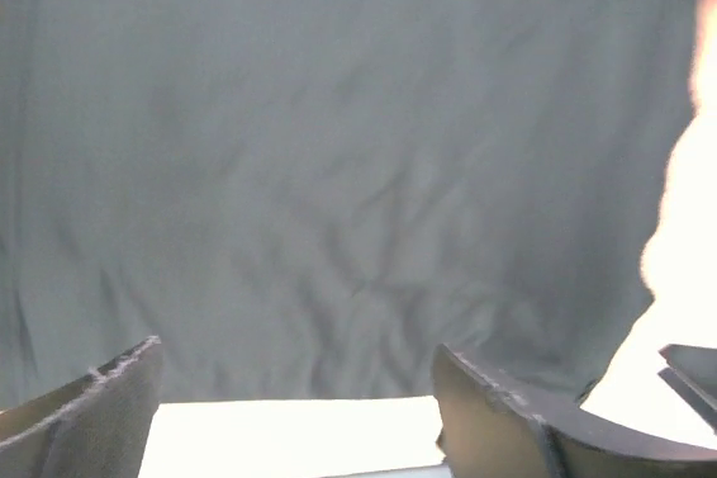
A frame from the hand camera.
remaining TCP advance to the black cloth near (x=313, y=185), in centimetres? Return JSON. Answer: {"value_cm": 18.6}
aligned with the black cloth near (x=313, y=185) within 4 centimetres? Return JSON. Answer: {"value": false}
